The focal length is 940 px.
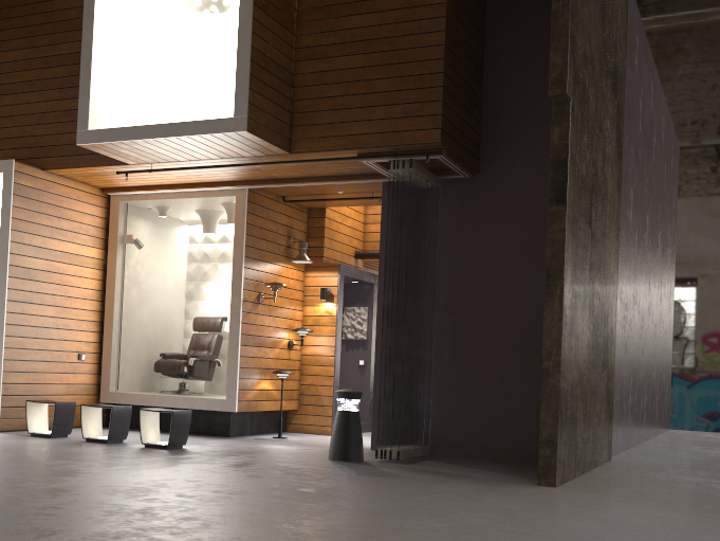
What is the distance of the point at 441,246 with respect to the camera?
34.2 feet

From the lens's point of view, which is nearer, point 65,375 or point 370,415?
point 65,375

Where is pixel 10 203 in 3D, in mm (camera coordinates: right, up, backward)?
(-3949, 758, -10406)

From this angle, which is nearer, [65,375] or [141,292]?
[65,375]

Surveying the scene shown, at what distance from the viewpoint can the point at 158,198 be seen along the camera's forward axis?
11.8 metres

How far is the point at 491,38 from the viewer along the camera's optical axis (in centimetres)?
1050

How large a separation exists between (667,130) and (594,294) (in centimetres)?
874

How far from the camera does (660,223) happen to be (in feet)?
53.3

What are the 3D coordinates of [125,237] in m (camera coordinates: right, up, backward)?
(-3.05, 0.43, -12.04)

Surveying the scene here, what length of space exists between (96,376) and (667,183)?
1089cm

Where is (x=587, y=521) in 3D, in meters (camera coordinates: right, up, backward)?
(1.43, -1.58, -5.90)

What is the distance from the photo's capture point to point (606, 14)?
9789 mm

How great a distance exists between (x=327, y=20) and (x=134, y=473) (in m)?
5.05

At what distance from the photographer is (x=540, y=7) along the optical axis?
33.9ft

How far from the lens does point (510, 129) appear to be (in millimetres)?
10302

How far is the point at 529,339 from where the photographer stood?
995cm

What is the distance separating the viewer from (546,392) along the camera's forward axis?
7.83 m

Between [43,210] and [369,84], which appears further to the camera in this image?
[43,210]

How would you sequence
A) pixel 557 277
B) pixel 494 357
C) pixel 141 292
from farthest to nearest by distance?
pixel 141 292, pixel 494 357, pixel 557 277

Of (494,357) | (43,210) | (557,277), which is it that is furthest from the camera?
(43,210)

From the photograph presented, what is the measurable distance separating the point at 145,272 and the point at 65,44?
3110mm

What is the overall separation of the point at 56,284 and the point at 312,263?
3276 mm

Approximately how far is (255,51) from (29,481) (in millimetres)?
4637
